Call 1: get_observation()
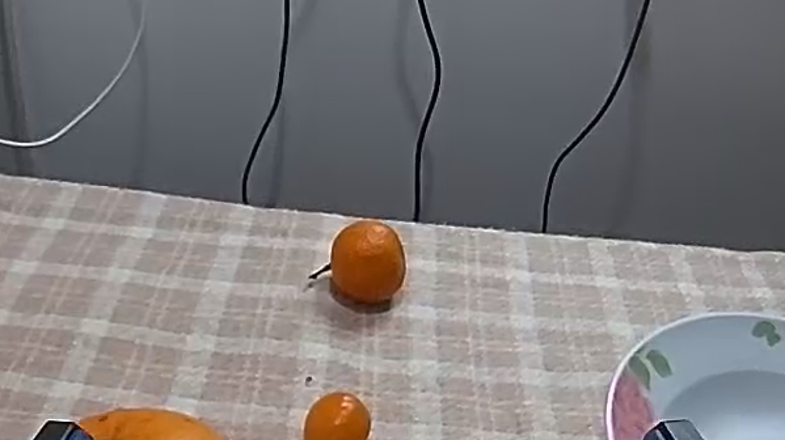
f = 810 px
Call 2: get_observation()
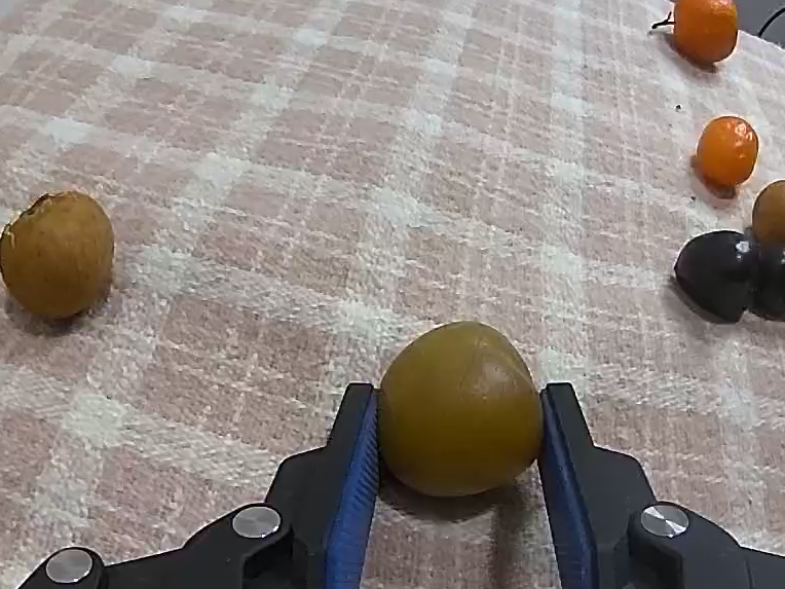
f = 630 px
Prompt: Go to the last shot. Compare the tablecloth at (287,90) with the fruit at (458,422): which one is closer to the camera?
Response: fruit

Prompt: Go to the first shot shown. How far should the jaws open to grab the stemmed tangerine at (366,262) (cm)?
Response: 3.7

